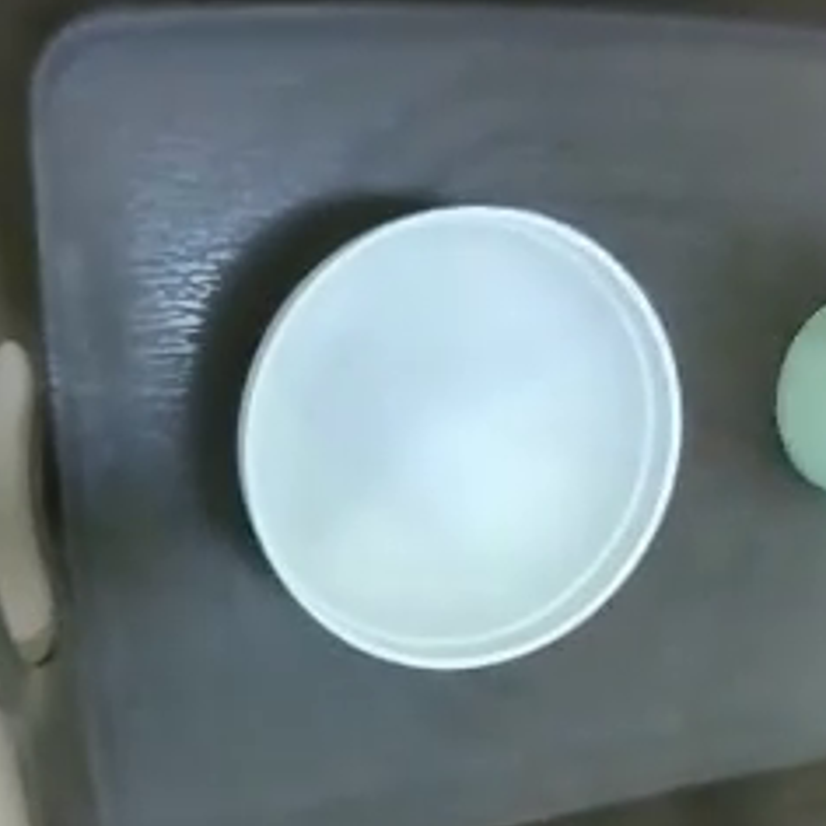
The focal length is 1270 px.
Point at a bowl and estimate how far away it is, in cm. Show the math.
Location: (463, 439)
Endpoints: (460, 208), (460, 670)
Span in pixels = 670 − 208 = 462 px
True span ≈ 11.6 cm
Depth = focal length × true span ÷ span in pixels = 1270 × 11.6 ÷ 462 = 31.9 cm
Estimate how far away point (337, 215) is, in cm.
33.1
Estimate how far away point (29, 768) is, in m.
0.328
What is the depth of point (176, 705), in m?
0.359
